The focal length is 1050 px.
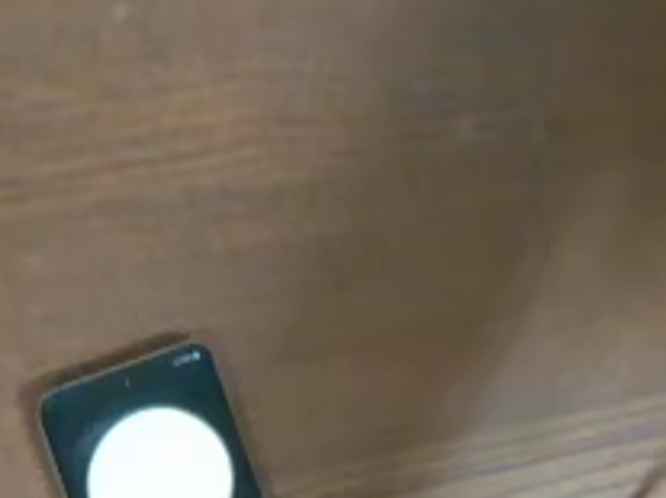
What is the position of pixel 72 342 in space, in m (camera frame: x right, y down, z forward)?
(-0.102, 0.037, 0.413)

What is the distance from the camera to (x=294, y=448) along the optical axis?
435 mm

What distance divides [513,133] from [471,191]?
1.58 inches

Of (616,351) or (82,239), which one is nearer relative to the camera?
(82,239)

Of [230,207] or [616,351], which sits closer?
[230,207]

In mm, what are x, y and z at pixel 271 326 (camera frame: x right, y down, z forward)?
(-26, 32, 443)

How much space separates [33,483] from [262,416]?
0.093m

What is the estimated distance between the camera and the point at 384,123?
0.484m

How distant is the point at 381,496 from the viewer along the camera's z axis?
444mm

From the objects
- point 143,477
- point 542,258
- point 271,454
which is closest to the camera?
point 143,477

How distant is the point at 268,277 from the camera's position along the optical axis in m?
0.447

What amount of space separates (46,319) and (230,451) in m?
0.089

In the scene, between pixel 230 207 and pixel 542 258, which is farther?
pixel 542 258

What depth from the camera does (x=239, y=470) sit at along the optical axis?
41.9cm

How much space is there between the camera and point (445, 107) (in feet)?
1.632

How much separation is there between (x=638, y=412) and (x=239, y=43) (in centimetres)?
25.5

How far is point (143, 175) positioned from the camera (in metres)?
0.438

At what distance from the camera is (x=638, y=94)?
1.774ft

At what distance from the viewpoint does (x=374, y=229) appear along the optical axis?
1.541 ft

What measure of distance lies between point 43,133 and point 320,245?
126mm

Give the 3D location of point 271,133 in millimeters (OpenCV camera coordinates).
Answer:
(-27, -51, 463)

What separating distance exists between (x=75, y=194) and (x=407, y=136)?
15.5cm

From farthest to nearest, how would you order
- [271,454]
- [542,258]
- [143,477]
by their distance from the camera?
[542,258] → [271,454] → [143,477]
